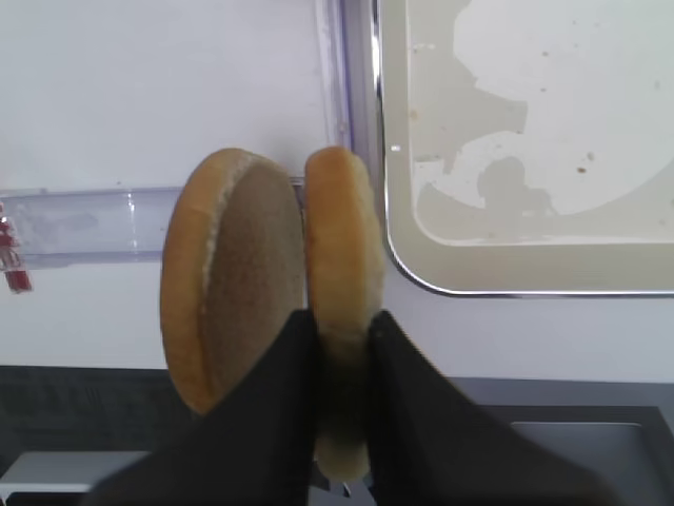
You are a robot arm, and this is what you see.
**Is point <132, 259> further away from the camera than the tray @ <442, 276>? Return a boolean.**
True

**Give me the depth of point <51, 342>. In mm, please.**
272 mm

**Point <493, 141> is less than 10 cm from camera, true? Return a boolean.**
False

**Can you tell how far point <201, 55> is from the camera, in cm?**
20.1 cm

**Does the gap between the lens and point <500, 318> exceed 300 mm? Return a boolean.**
False

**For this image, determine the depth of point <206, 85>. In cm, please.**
20.6 cm

